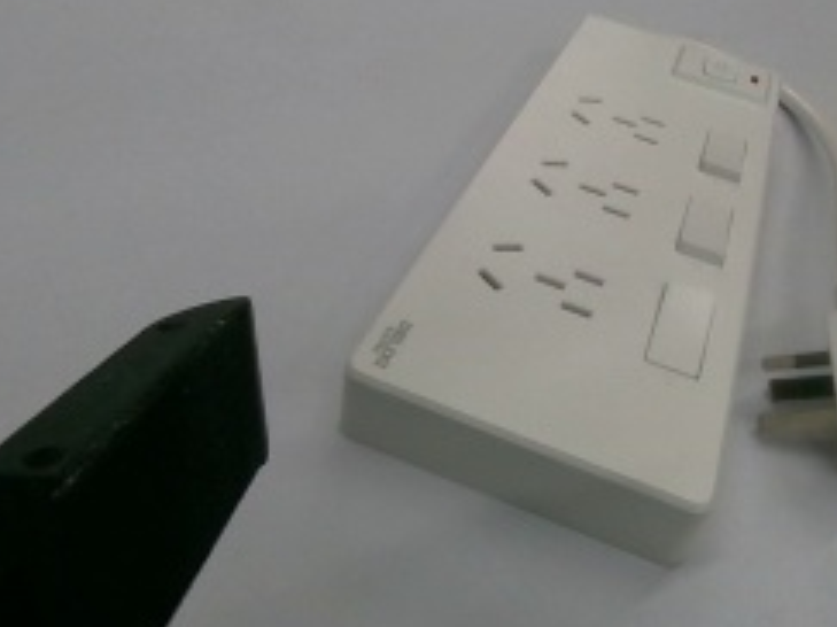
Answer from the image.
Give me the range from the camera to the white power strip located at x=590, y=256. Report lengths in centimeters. 20.5
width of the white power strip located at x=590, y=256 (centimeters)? 8.4
